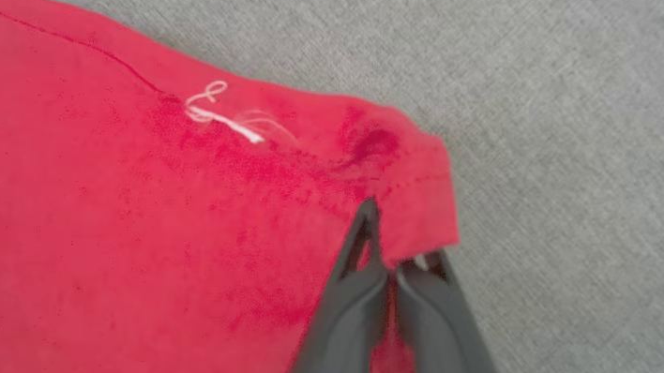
Query: Tell me how far into the scene the surface at (252, 177) sits, measured from the camera. (in centimetres)
Result: 16.7
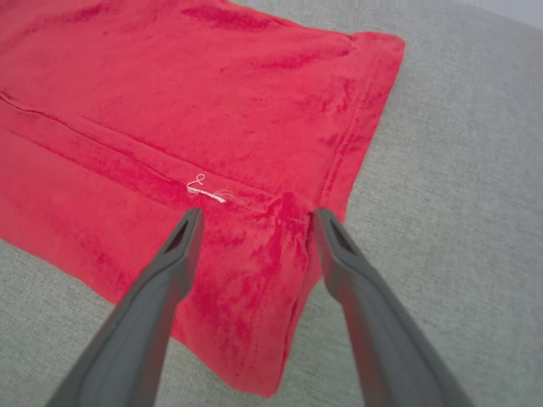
Query: Tell me how far into the scene the surface at (37, 312) sits, measured from the camera. (in centimetres)
Result: 14.7
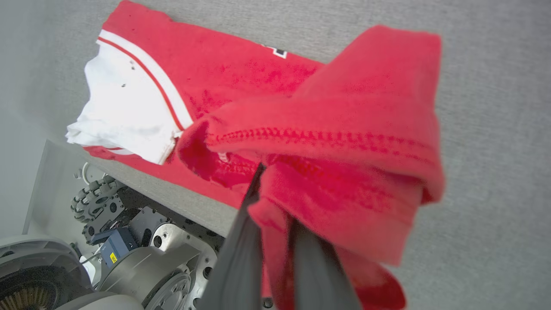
Query: Tell me how far into the scene the surface at (504, 14) sits, measured from the camera. (in centimetres)
Result: 13.9
